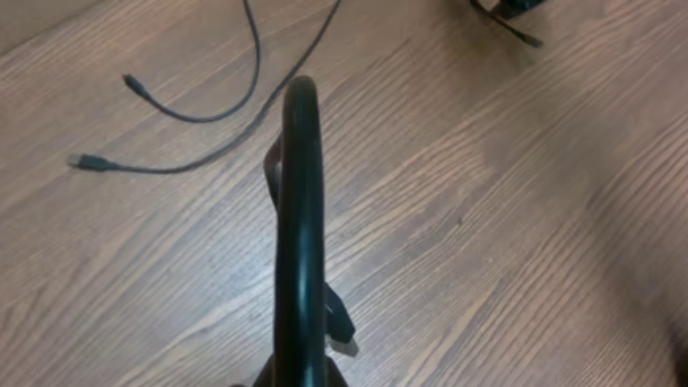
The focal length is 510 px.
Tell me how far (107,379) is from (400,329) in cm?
28.8

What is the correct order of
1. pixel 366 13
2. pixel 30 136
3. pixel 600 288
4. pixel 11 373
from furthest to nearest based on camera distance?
pixel 366 13 → pixel 600 288 → pixel 30 136 → pixel 11 373

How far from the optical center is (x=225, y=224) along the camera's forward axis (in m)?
0.529

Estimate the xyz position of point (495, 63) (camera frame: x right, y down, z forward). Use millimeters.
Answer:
(186, -161, 651)

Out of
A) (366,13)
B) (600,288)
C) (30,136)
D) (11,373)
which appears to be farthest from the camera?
(366,13)

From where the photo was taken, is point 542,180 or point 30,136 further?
point 542,180

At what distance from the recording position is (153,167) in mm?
536

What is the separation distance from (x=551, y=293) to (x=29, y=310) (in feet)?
1.755

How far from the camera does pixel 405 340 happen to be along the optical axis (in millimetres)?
522

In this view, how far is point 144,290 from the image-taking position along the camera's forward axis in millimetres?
494

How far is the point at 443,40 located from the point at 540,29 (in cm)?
13.6

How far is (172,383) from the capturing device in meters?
0.472

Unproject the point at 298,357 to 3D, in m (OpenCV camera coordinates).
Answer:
(-0.006, 0.022, 0.067)

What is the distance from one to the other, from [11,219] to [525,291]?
540 mm

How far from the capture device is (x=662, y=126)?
0.661m

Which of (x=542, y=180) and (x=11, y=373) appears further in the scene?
(x=542, y=180)

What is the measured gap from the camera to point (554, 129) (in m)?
0.633

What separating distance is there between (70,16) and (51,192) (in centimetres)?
21.9

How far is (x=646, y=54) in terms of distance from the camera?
2.281 ft

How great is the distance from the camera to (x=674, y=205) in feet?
2.054

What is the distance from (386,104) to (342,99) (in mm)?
52

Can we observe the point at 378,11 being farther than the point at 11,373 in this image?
Yes

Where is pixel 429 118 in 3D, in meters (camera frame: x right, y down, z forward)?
(0.098, -0.088, 0.610)
